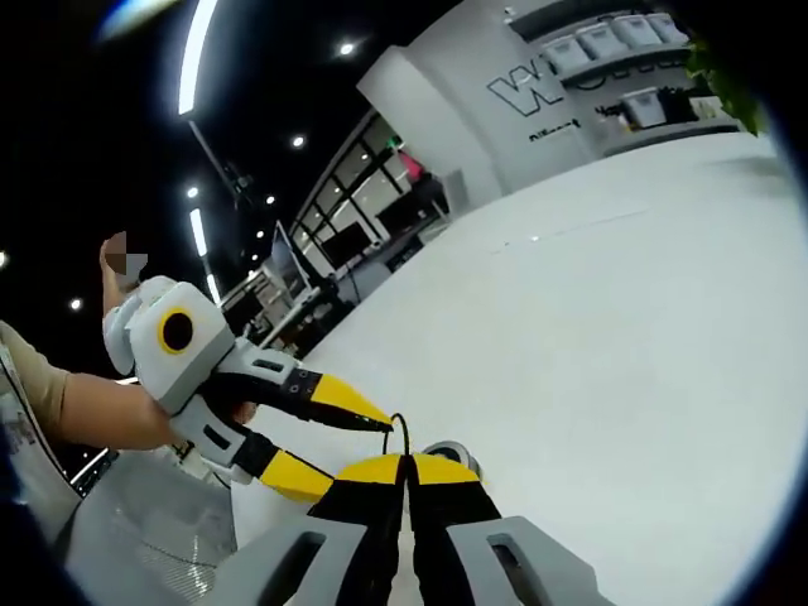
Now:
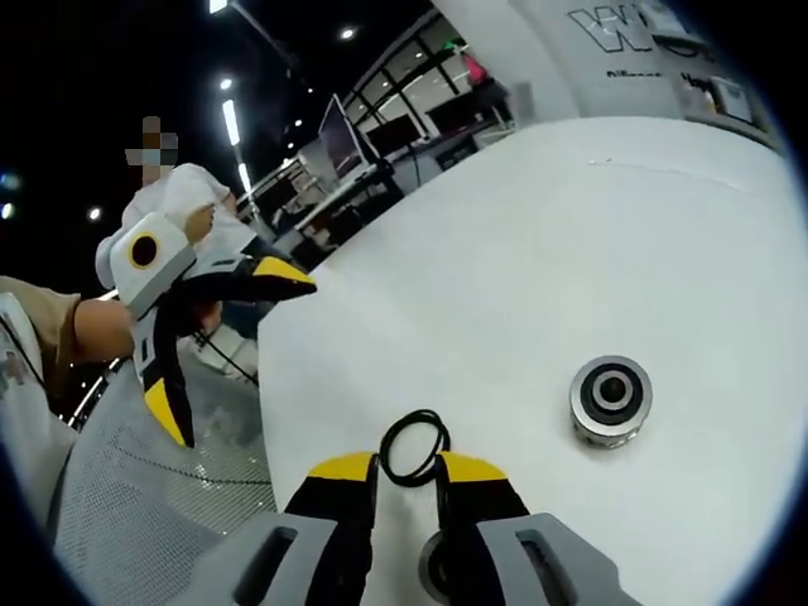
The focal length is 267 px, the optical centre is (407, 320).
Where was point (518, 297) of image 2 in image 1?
[404, 401]
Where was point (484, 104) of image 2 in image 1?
[424, 200]
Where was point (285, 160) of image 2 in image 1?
[251, 273]
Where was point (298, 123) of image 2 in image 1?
[260, 234]
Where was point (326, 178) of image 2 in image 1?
[287, 293]
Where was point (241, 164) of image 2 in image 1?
[210, 275]
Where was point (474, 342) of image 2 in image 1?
[369, 441]
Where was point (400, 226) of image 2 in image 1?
[340, 345]
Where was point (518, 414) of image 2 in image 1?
hidden
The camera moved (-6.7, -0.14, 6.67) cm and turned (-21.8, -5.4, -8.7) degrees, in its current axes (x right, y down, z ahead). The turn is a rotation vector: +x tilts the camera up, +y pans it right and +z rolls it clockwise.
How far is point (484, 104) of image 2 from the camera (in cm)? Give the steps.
In image 1: (424, 200)
Lens distortion: too large to triangulate
Depth: about 154.8 cm
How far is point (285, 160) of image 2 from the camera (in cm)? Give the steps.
In image 1: (251, 273)
Lens distortion: too large to triangulate
Depth: about 356.2 cm
